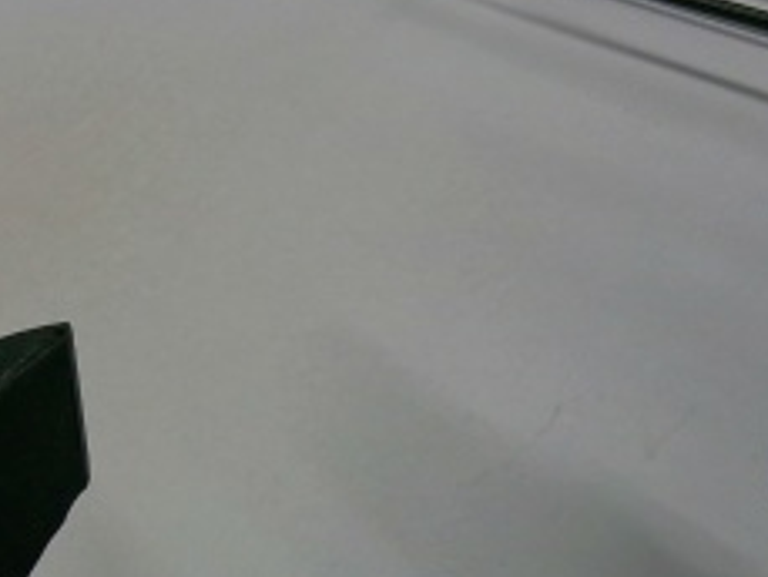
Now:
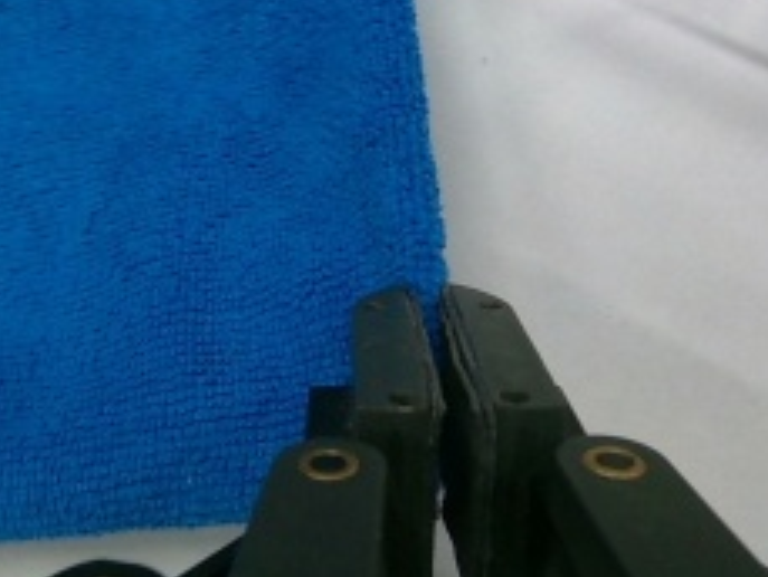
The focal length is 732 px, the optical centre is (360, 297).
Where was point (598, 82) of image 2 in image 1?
[402, 32]
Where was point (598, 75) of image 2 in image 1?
[403, 29]
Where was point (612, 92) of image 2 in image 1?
[409, 37]
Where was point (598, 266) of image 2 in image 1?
[374, 131]
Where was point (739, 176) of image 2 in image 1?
[480, 77]
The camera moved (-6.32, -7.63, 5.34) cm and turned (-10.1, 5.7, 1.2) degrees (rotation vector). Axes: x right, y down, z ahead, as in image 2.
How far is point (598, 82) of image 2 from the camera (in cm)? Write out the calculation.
Same point in image 1: (402, 32)
Lens distortion: small
With the camera's turn undone = (402, 32) rotated by (10.1, -5.7, -1.2) degrees = (322, -126)
Disparity in x = 322 - 598 = -276 px
Pixels from centre = 322 - 360 = -38 px
Depth = (focal length * move right - pixels from centre * move ahead) / disparity = (732 * (-6.32) - (-38) * 5.34) / (-276) = (-4626.24 - (-202.92)) / (-276) = -4423.32 / (-276) = 16.0 cm
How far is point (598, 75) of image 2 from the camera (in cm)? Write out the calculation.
Same point in image 1: (403, 29)
Lens distortion: small
With the camera's turn undone = (403, 29) rotated by (10.1, -5.7, -1.2) degrees = (323, -129)
Disparity in x = 323 - 598 = -275 px
Pixels from centre = 323 - 360 = -37 px
Depth = (focal length * move right - pixels from centre * move ahead) / disparity = (732 * (-6.32) - (-37) * 5.34) / (-275) = (-4626.24 - (-197.58)) / (-275) = -4428.66 / (-275) = 16.1 cm
